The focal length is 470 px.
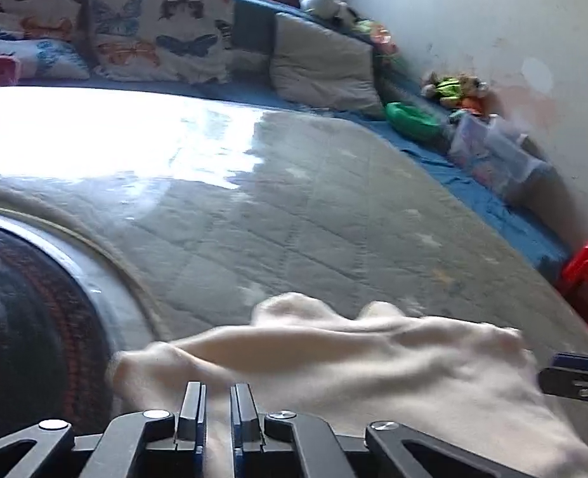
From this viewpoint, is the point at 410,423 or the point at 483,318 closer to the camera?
the point at 410,423

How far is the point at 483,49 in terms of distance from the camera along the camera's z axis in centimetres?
225.1

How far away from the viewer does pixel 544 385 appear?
275 mm

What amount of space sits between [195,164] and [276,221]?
9.2 cm

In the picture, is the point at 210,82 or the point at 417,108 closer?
the point at 210,82

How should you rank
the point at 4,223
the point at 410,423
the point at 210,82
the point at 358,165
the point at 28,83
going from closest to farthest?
1. the point at 410,423
2. the point at 4,223
3. the point at 358,165
4. the point at 28,83
5. the point at 210,82

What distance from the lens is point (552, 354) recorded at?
0.39 m

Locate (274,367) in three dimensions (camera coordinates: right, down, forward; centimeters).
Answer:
(-0.8, 5.6, 20.2)

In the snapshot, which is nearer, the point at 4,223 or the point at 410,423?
the point at 410,423

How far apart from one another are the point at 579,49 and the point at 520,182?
77.4 cm

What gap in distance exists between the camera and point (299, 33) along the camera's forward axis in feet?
6.84

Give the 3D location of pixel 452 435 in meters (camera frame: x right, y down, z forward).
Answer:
(0.080, 0.092, 0.207)

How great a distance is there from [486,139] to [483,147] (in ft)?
0.12

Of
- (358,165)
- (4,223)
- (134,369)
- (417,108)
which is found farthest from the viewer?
(417,108)

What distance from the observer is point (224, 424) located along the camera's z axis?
0.16 metres

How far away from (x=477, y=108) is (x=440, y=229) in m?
1.99

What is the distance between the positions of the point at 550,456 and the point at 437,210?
1.194 feet

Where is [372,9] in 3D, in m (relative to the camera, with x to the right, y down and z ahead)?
(0.553, -1.481, 2.792)

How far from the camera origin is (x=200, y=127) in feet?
1.56

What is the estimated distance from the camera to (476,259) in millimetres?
474

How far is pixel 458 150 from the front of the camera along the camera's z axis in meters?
2.08

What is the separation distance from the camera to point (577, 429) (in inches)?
12.16

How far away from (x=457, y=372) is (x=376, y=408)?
0.250ft
